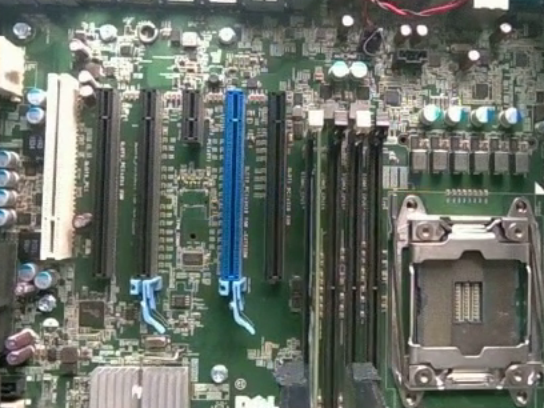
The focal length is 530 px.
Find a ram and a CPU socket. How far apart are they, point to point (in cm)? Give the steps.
Ram: pixel (316, 280), depth ≈ 23.8 cm
CPU socket: pixel (467, 303), depth ≈ 25.9 cm
Difference across the image ≈ 7.7 cm
Depth difference = 25.9 − 23.8 = 2.1 cm
Total distance = √(difference across the image² + depth difference²) = √(7.7² + 2.1²) = 8.0 cm
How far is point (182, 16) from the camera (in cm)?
26.3
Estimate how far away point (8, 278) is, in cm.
24.0
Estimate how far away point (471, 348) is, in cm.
25.7
